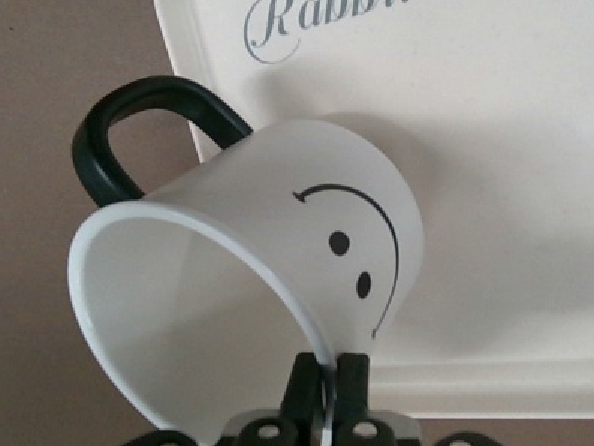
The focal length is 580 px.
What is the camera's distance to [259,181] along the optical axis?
16.0cm

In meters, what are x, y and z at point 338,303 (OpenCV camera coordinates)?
(0.011, 0.021, 0.155)

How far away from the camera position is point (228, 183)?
15.8 centimetres

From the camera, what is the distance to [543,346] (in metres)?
0.22

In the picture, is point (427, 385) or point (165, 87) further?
point (427, 385)

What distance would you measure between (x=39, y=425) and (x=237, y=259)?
0.23 m

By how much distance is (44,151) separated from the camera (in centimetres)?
30.3

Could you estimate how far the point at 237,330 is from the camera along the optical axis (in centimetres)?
21.8

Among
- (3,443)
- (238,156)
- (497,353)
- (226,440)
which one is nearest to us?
(226,440)

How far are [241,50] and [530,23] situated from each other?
112 mm

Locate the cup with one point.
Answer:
(256, 256)

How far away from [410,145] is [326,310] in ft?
0.30

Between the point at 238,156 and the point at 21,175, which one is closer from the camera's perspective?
the point at 238,156

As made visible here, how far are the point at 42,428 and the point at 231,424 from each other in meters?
0.30

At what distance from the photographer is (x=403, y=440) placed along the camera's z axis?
0.13m

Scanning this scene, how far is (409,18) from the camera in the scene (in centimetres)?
20.2

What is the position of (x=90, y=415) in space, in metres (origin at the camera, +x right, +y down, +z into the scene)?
(-0.118, 0.111, 0.358)

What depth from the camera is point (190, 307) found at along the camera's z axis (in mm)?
211
